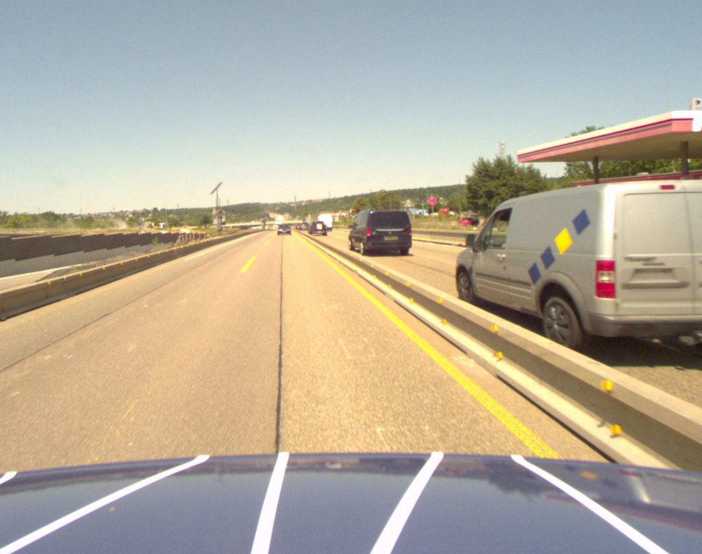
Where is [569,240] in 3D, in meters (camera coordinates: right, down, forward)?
(2.21, -0.41, 5.14)

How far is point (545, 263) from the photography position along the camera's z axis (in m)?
5.41

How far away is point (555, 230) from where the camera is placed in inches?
214

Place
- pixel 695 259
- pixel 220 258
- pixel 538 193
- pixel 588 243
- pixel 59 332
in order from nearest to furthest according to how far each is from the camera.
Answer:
pixel 695 259
pixel 588 243
pixel 59 332
pixel 220 258
pixel 538 193

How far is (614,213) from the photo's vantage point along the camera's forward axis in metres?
4.59

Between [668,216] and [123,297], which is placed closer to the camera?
[668,216]

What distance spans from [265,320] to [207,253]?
18.0m

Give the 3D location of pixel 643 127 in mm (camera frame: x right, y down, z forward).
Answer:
(12304, -6584, 21188)

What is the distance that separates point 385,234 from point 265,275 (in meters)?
5.62

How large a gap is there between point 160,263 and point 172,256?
2.41m

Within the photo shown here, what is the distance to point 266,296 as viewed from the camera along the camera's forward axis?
388 inches

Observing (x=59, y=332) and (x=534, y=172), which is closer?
(x=59, y=332)

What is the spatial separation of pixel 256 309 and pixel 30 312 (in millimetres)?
4610

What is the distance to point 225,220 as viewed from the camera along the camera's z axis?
48718 millimetres

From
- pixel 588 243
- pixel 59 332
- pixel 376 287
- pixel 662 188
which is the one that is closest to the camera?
pixel 588 243

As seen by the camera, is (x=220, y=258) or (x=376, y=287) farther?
(x=220, y=258)

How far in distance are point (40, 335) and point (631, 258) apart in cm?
791

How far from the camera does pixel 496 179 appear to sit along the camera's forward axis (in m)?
60.3

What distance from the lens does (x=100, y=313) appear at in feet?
27.5

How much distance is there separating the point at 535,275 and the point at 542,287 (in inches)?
5.8

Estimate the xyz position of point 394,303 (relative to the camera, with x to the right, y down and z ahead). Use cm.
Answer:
(68, 45, 849)

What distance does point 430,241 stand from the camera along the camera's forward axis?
28.6m

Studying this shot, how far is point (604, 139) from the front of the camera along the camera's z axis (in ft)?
77.2
